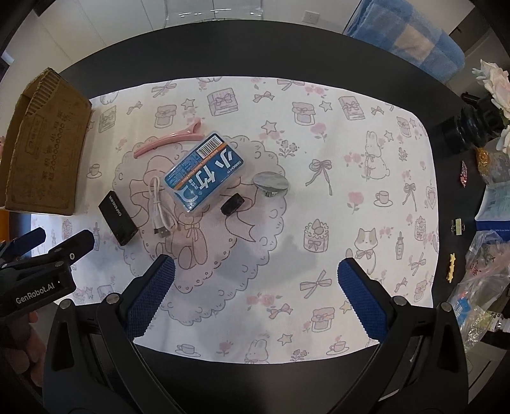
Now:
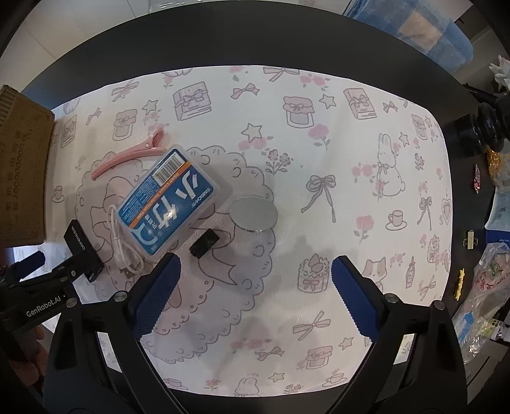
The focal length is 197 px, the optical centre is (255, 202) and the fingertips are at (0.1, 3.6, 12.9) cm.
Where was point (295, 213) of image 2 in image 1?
[301, 186]
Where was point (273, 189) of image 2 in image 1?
[284, 168]
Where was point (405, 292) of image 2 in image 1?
[396, 264]
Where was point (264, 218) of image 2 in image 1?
[281, 184]
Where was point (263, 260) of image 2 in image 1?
[276, 221]
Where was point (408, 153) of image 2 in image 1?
[392, 146]
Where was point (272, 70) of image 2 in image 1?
[283, 81]
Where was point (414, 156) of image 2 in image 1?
[398, 149]
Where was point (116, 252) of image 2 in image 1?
[154, 215]
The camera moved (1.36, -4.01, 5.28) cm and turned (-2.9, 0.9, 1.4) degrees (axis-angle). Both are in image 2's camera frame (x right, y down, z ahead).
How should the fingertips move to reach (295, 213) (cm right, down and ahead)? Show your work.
Same point in image 1: (301, 186)
Lens distortion: small
Corrected for the turn = (301, 186) rotated by (2.9, -0.9, -1.4) degrees = (297, 175)
Shift in y = 175 − 213 = -38 px
Pixels from centre = 175 − 202 = -27 px
Depth = (focal length × move down − pixels from centre × move ahead) ÷ shift = (197 × (-4.01) − (-27) × 5.28) ÷ (-38) = (-789.97 − (-142.56)) ÷ (-38) = -647.41 ÷ (-38) = 17.0 cm
Right of the camera = (x − centre x) × depth ÷ focal length = (295 − 255) × 17.0 ÷ 197 = 3.5 cm
Down from the camera = (y − centre y) × depth ÷ focal length = (213 − 202) × 17.0 ÷ 197 = 0.9 cm
Offset = (right, down, depth) − fingertips = (3.5, 0.9, 17.0) − (0.1, 3.6, 12.9) = (3.4, -2.7, 4.1) cm
If I closed now, would that point be between the fingertips? no
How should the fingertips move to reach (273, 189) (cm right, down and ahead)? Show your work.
Same point in image 1: (284, 168)
Lens distortion: small
Corrected for the turn = (284, 168) rotated by (2.9, -0.9, -1.4) degrees = (280, 157)
Shift in y = 157 − 189 = -32 px
Pixels from centre = 157 − 202 = -45 px
Depth = (focal length × move down − pixels from centre × move ahead) ÷ shift = (197 × (-4.01) − (-45) × 5.28) ÷ (-32) = (-789.97 − (-237.6)) ÷ (-32) = -552.37 ÷ (-32) = 17.3 cm
Right of the camera = (x − centre x) × depth ÷ focal length = (273 − 255) × 17.3 ÷ 197 = 1.6 cm
Down from the camera = (y − centre y) × depth ÷ focal length = (189 − 202) × 17.3 ÷ 197 = -1.1 cm
Offset = (right, down, depth) − fingertips = (1.6, -1.1, 17.3) − (0.1, 3.6, 12.9) = (1.5, -4.7, 4.4) cm
If I closed now, would that point be between the fingertips? no
